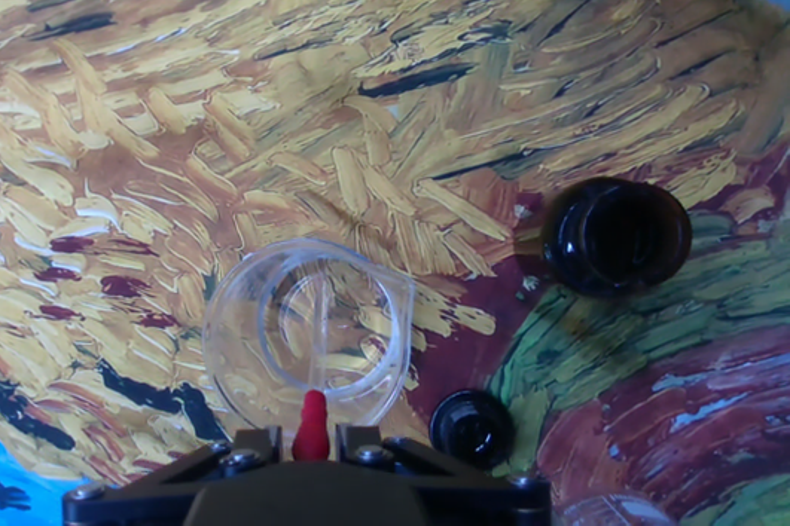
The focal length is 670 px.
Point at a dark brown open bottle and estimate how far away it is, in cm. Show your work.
Position in the image: (613, 235)
Edge pixels: (543, 227), (689, 251)
Span in the image = sqrt((689 - 543)^2 + (251 - 227)^2) = 148 px
Physical span ≈ 6.0 cm
Depth = focal length * physical span / span in the image = 670 * 6.0 / 148 = 27.2 cm
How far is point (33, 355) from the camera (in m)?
0.393
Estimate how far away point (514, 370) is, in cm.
36.8
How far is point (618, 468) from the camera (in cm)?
36.3
